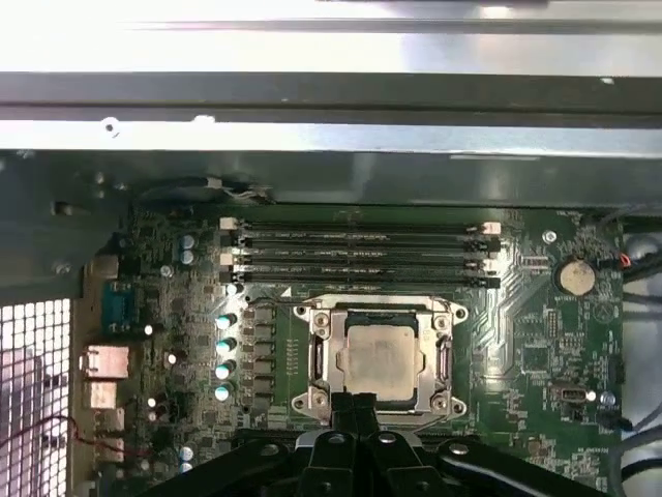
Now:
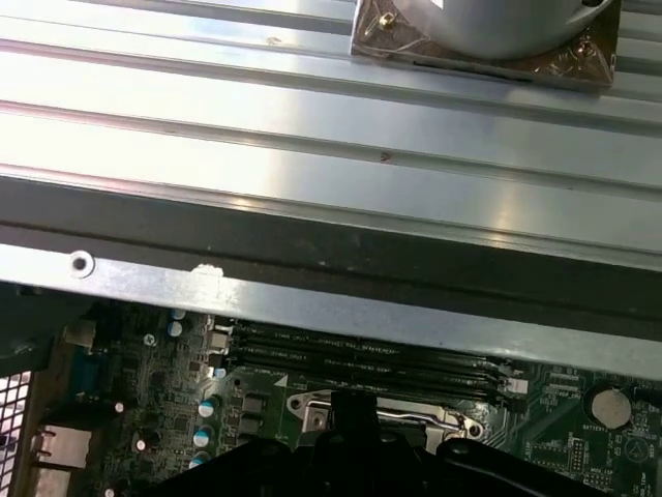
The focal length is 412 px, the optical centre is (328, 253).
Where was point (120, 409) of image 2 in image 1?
[149, 332]
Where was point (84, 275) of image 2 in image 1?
[114, 135]
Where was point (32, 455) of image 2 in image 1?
[82, 372]
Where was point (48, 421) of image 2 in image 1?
[90, 344]
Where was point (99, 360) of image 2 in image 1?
[125, 294]
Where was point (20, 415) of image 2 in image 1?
[67, 337]
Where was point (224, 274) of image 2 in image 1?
[216, 120]
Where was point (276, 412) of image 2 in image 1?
[285, 319]
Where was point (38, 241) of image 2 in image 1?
[76, 115]
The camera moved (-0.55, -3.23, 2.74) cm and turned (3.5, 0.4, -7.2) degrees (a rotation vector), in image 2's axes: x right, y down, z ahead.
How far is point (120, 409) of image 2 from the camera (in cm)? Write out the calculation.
Same point in image 1: (149, 332)
Lens distortion: small
With the camera's turn undone = (149, 332) rotated by (-3.5, -0.4, 7.2) degrees = (133, 335)
Disparity in y = 335 - 409 = -74 px
Pixels from centre = 335 - 253 = 82 px
Depth = (focal length * move down - pixels from centre * move ahead) / disparity = (412 * (-3.23) - 82 * 2.74) / (-74) = (-1330.76 - 224.68) / (-74) = -1555.44 / (-74) = 21.0 cm
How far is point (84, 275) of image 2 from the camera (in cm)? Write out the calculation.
Same point in image 1: (114, 135)
Lens distortion: small
With the camera's turn undone = (114, 135) rotated by (-3.5, -0.4, 7.2) degrees = (129, 136)
Disparity in y = 136 - 275 = -139 px
Pixels from centre = 136 - 253 = -117 px
Depth = (focal length * move down - pixels from centre * move ahead) / disparity = (412 * (-3.23) - (-117) * 2.74) / (-139) = (-1330.76 - (-320.58)) / (-139) = -1010.18 / (-139) = 7.3 cm
